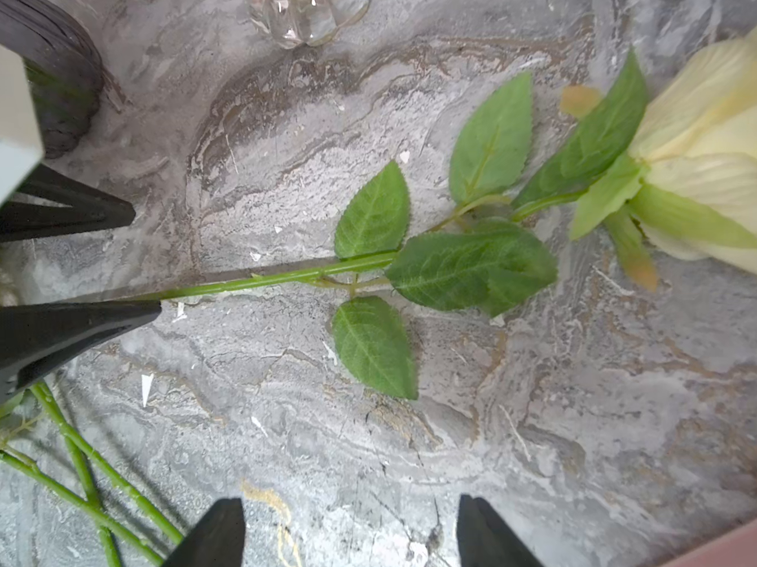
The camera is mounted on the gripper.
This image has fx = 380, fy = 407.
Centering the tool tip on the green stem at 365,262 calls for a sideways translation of 0.4 cm right.
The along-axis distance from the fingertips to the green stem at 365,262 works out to 11.0 cm.
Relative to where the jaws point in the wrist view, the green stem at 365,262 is 2.2 cm up.
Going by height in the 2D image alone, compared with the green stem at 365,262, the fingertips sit lower.
